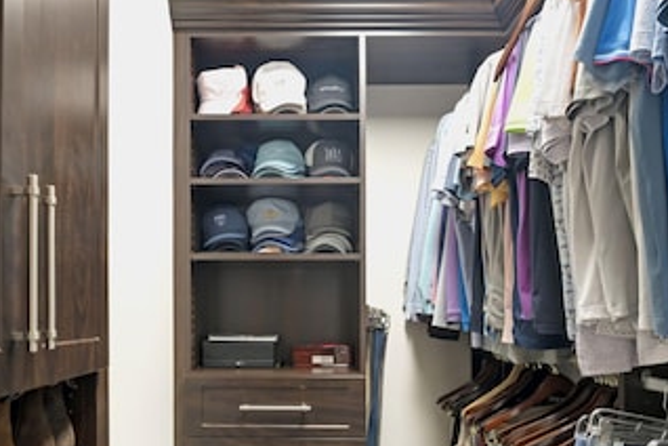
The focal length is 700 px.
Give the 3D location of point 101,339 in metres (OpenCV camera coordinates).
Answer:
(-0.40, 0.20, 1.19)

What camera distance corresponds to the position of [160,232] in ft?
6.75

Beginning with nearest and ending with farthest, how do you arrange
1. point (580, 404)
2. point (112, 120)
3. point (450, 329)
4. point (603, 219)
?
1. point (603, 219)
2. point (112, 120)
3. point (580, 404)
4. point (450, 329)

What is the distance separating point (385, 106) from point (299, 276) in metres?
0.74

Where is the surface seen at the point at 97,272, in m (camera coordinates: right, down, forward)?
(-0.40, 0.09, 1.18)

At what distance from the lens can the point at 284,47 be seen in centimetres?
250

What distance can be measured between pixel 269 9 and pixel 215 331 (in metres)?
1.15

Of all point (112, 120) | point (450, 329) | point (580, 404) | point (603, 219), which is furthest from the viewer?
point (450, 329)

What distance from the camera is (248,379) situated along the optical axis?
2.18 m

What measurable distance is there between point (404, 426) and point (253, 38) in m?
1.51

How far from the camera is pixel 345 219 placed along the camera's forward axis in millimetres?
2493

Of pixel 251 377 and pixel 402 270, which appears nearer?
pixel 251 377

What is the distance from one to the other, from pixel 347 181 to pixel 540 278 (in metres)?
0.92

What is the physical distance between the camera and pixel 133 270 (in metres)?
1.67

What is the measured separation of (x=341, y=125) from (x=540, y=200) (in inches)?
43.6

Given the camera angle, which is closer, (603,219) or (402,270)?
(603,219)

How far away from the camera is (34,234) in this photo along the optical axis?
88 cm

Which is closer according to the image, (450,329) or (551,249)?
(551,249)

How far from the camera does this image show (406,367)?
272 cm

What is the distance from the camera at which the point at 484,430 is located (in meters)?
2.00

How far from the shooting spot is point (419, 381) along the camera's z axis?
2713 millimetres

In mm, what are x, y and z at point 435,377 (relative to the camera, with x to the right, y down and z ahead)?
(394, 606, 2720)

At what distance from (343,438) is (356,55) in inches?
50.4
